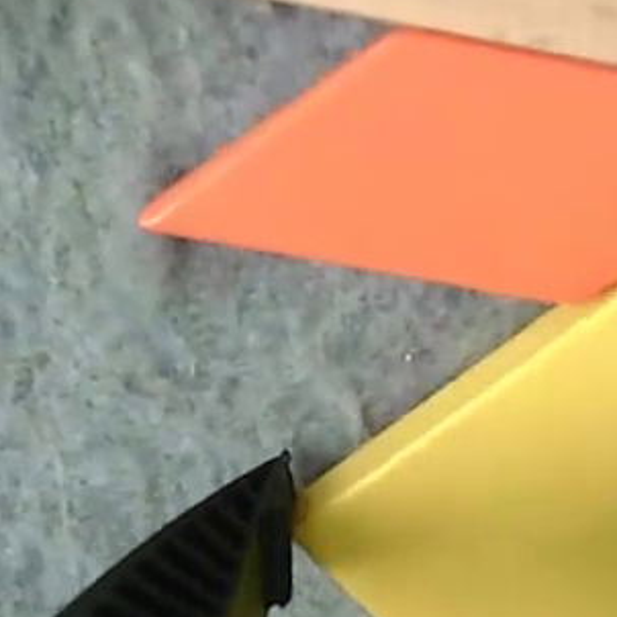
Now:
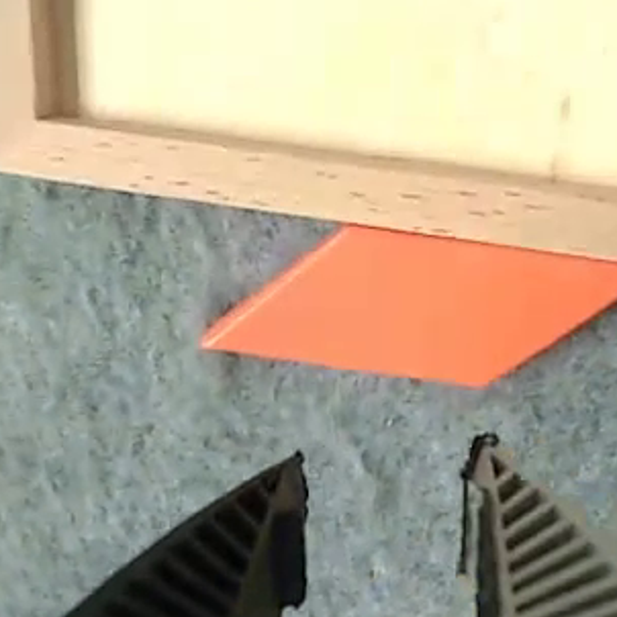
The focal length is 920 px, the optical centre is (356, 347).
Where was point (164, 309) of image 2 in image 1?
[75, 173]
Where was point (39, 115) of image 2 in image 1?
out of view
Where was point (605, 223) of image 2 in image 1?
out of view
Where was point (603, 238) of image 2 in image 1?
out of view
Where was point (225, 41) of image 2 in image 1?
out of view
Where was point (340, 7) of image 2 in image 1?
out of view
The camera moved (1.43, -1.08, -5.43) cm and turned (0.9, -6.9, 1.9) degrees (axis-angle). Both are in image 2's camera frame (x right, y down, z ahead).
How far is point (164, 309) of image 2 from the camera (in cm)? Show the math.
In image 1: (75, 173)
Lens distortion: small
Without the rotation = (75, 173) rotated by (-0.9, 6.9, -1.9) degrees = (188, 200)
Parallax in y = 200 − 309 = -109 px
Pixels from centre = 200 − 347 = -147 px
Depth = (focal length × move down − pixels from centre × move ahead) / parallax = (920 × (-1.08) − (-147) × (-5.43)) / (-109) = (-993.6 − 798.21) / (-109) = -1791.81 / (-109) = 16.4 cm
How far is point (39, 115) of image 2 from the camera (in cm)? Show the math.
In image 1: out of view, so can't triangulate
Depth ≈ 14.3 cm
